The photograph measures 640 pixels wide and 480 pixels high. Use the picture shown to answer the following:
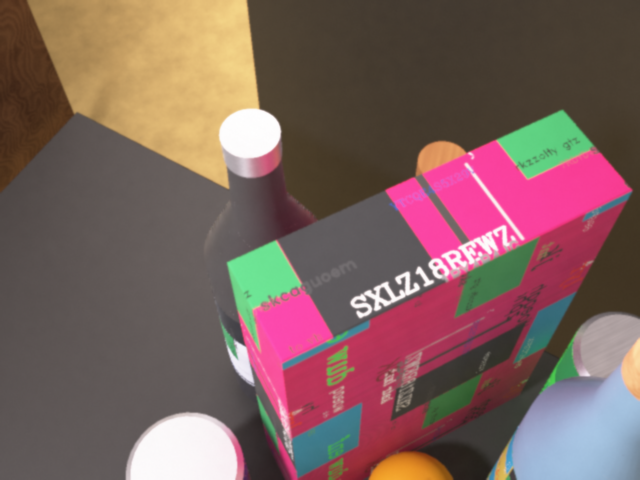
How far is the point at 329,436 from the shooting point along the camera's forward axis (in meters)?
0.493

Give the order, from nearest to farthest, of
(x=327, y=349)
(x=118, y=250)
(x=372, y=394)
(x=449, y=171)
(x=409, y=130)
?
(x=327, y=349)
(x=449, y=171)
(x=372, y=394)
(x=118, y=250)
(x=409, y=130)

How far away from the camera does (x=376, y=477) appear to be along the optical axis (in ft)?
1.907

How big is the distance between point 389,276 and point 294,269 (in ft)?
0.144

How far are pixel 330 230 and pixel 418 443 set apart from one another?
27.9 cm

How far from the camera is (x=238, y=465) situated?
0.525 m

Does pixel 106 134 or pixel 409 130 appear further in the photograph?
pixel 409 130

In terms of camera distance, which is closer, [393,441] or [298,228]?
[298,228]

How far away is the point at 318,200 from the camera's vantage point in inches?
52.22

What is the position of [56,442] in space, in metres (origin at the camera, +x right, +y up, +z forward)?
(-0.202, -0.155, 0.645)

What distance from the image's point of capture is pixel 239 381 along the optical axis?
649 mm

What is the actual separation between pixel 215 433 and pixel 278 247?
18.9 cm

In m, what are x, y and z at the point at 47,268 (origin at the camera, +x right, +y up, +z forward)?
(-0.234, -0.024, 0.722)

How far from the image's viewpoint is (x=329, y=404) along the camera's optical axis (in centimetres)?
44.5

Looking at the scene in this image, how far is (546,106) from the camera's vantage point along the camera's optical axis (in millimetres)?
895

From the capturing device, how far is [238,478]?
52.2 cm

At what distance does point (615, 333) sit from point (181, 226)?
37.6cm
